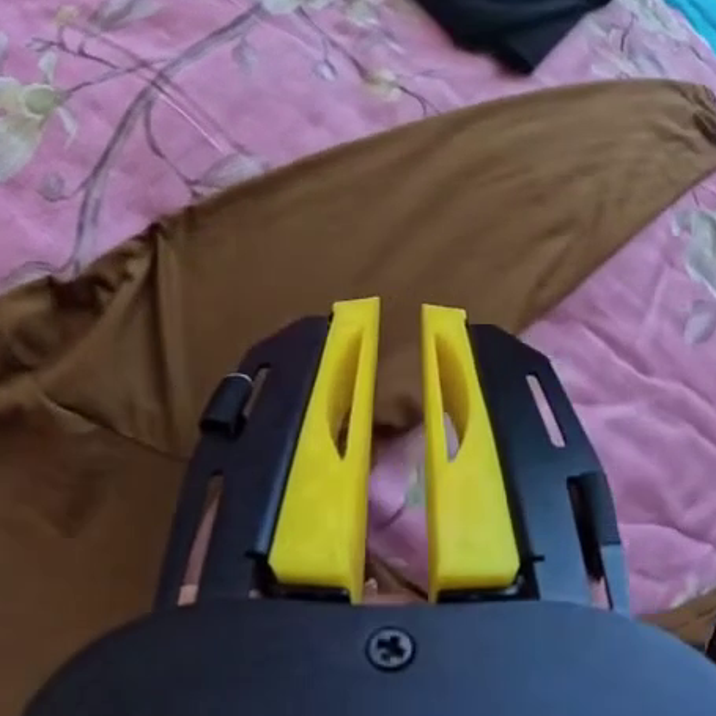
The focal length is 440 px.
Seen from the camera, of point (x=123, y=350) and point (x=505, y=310) the further one is point (x=505, y=310).
Going straight from point (x=178, y=47) to point (x=52, y=567) covers 275 mm.
Comparing how far point (x=52, y=567) and point (x=397, y=136) are from the camera, the nearer is point (x=52, y=567).
Looking through the camera, point (x=166, y=466) is about 181 mm away.
The z-distance from the camera to point (x=178, y=47) is 206 mm.
